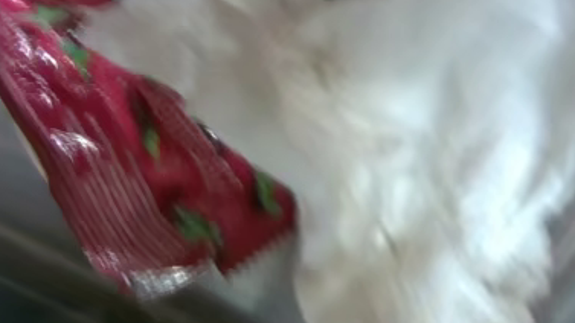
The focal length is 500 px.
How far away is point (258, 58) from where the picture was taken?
0.385 ft

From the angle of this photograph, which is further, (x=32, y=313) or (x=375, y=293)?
(x=32, y=313)

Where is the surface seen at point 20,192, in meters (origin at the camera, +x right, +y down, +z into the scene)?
(-0.087, 0.011, 0.177)

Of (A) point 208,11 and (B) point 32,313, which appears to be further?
(B) point 32,313

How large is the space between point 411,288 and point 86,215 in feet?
0.29

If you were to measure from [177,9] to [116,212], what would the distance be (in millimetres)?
54

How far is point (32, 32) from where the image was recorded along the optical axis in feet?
0.41

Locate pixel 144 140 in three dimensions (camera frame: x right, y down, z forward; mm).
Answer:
(-36, -5, 134)

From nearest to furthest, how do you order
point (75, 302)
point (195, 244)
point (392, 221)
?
point (392, 221)
point (195, 244)
point (75, 302)

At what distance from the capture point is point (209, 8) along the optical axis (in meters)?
0.12

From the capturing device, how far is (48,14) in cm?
12.3

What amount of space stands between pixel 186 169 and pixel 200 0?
1.69 inches

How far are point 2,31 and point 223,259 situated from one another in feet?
0.25

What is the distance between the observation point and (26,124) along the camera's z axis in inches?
5.28

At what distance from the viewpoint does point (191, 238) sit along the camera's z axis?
13.9 cm

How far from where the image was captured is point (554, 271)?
14.8 centimetres

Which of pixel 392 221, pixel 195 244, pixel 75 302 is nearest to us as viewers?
pixel 392 221

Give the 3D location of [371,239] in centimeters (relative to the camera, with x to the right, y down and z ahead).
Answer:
(2.1, 1.9, 12.0)

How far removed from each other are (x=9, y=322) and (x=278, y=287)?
0.10m

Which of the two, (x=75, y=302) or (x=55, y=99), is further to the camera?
(x=75, y=302)

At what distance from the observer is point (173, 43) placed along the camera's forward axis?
0.404 feet

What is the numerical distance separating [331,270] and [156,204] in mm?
49

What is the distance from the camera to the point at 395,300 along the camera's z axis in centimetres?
12.8
